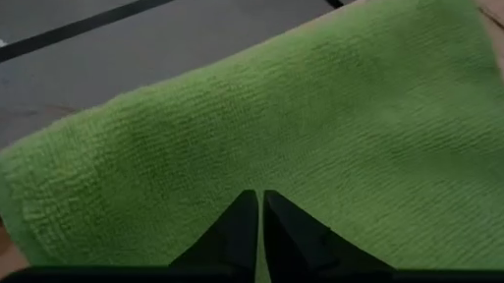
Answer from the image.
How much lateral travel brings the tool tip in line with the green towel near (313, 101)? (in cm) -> right: 2.0
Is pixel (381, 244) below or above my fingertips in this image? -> below
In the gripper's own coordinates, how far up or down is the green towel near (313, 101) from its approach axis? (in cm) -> up: 3.2
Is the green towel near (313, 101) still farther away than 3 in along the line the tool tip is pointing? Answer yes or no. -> no
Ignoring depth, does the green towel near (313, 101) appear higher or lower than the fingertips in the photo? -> higher
